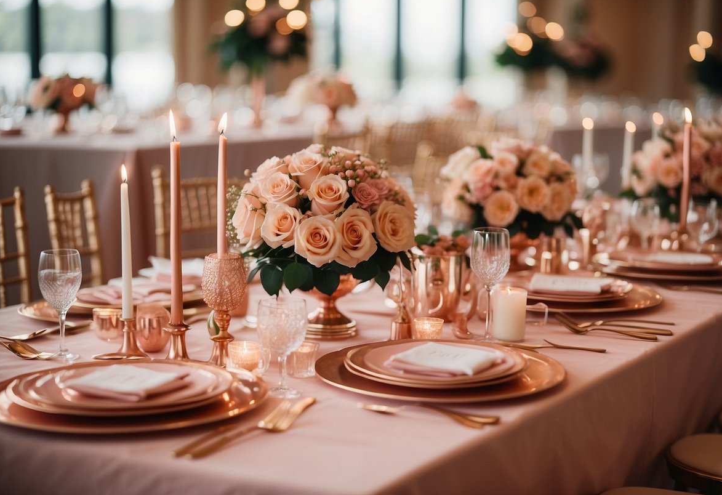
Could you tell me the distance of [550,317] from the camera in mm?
1940

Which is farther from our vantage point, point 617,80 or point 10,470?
point 617,80

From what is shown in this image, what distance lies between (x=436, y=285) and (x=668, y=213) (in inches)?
56.4

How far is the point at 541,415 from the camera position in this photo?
4.33ft

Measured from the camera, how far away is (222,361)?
1530 mm

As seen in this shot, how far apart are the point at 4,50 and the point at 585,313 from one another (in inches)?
275

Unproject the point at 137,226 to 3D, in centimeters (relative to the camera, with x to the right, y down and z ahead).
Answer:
(-101, -10, 400)

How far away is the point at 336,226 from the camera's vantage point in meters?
1.60

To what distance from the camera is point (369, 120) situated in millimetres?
6256

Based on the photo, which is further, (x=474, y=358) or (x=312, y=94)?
(x=312, y=94)

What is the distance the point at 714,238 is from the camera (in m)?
3.06

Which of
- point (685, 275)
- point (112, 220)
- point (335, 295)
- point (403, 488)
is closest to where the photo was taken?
point (403, 488)

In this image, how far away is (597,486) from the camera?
5.07 feet

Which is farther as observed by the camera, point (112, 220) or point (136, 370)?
point (112, 220)

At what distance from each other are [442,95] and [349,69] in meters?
2.05

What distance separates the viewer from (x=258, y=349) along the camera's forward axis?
152cm

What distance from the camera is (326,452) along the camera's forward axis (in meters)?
1.14

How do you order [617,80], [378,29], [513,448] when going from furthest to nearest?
1. [617,80]
2. [378,29]
3. [513,448]

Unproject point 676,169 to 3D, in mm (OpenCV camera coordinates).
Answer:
(1045, -258, 2932)

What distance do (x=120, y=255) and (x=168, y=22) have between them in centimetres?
584

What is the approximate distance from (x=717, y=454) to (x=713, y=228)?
923mm

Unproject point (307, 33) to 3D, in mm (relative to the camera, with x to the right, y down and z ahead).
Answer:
(-348, -1391, 5765)

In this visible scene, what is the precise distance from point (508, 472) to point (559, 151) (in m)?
6.02
